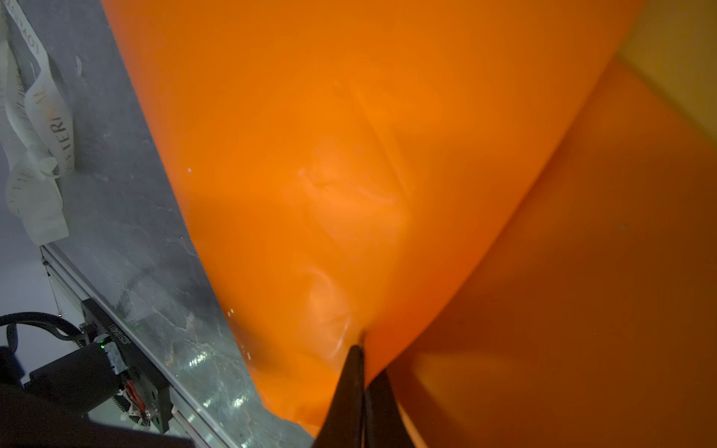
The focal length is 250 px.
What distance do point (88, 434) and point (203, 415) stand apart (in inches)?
6.69

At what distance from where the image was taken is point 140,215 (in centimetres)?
19.6

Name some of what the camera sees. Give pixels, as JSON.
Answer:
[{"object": "orange wrapping paper", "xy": [349, 174]}]

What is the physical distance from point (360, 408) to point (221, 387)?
17.7 centimetres

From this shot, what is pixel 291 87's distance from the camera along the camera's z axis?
67 mm

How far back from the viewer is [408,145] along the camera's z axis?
60 mm

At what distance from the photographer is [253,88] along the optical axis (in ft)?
0.240

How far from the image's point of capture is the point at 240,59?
7.3cm

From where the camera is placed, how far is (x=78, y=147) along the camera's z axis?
0.766ft

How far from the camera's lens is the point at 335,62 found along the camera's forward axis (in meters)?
0.061

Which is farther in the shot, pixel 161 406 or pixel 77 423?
pixel 161 406

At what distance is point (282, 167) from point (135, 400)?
1.170 ft

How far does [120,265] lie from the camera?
24.5 cm

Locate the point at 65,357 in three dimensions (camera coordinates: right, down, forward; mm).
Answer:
(-308, 137, 261)

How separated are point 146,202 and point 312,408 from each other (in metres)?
0.178

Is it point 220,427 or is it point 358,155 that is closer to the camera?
point 358,155

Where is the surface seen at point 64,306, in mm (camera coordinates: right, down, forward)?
(-514, 146, 434)

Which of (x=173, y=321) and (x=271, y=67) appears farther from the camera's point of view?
(x=173, y=321)
